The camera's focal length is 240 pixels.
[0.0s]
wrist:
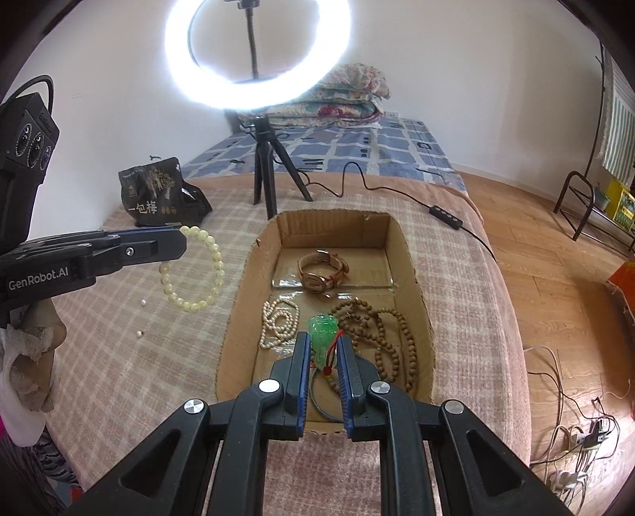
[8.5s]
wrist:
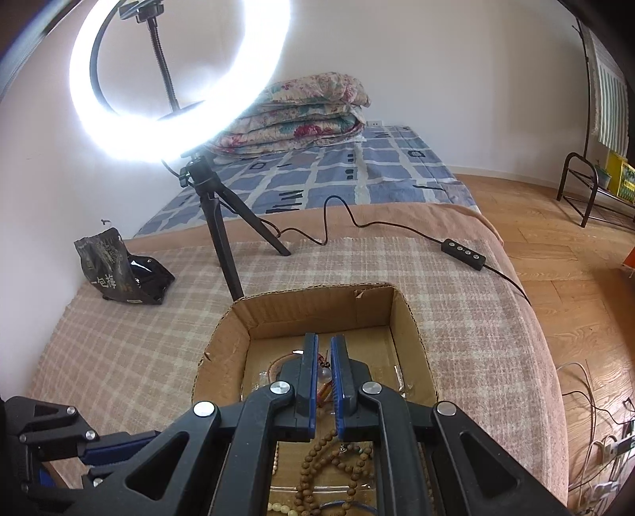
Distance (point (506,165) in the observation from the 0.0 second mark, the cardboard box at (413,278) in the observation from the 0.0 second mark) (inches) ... 68.2
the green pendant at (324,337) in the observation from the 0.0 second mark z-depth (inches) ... 4.8
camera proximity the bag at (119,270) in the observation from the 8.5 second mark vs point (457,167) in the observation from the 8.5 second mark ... bag at (119,270) in the observation from the 8.5 second mark
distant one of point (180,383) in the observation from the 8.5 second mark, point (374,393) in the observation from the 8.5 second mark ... point (180,383) in the observation from the 8.5 second mark
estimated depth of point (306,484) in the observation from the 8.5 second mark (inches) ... 5.4
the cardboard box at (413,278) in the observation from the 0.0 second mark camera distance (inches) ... 9.4
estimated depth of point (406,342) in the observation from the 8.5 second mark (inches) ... 7.7
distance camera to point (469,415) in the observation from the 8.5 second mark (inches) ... 6.4
